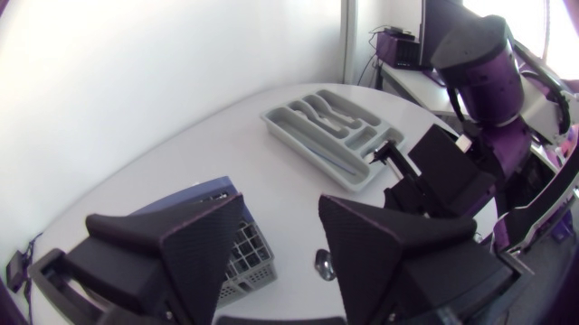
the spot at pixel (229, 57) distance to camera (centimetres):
69
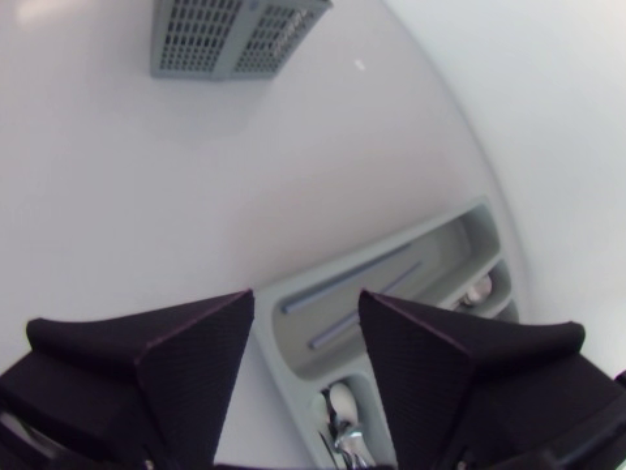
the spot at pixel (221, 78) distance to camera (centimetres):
27
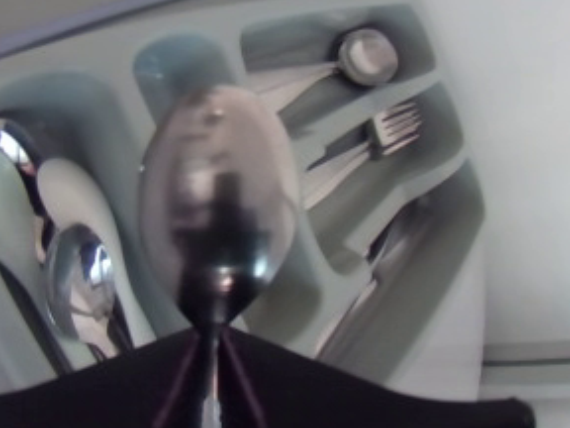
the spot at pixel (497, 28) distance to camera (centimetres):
51
